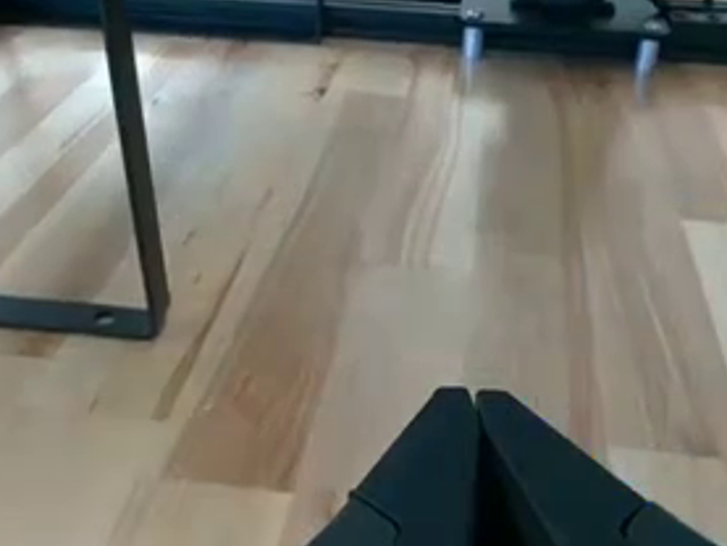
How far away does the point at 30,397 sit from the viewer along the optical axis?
0.265m

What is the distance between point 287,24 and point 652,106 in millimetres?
234

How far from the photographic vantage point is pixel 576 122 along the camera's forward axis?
44.5 cm

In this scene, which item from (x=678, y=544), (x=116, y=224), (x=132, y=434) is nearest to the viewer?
(x=678, y=544)

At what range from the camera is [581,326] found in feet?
0.973

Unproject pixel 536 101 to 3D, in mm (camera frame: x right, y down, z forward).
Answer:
(96, -95, 468)

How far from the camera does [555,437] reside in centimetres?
8.9

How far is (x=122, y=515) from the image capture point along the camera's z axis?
8.90 inches

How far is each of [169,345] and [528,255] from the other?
0.142 meters

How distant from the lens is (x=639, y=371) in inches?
10.91

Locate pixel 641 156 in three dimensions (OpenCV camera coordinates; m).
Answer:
(0.137, -0.057, 0.412)

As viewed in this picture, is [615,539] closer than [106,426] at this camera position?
Yes

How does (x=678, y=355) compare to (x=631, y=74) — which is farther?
(x=631, y=74)

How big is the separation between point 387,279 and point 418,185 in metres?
0.078

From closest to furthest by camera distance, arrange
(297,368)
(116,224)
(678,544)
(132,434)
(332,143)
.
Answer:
(678,544), (132,434), (297,368), (116,224), (332,143)

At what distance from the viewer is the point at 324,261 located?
331 millimetres

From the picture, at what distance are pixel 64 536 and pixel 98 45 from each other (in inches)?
14.80

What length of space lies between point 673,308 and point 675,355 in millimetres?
28

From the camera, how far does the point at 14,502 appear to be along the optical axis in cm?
23.0

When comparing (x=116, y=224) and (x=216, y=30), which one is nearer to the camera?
(x=116, y=224)

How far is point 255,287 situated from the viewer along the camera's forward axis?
1.034 feet

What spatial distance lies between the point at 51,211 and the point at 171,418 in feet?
0.470

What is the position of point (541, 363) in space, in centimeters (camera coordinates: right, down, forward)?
(5.9, 3.0, 27.9)
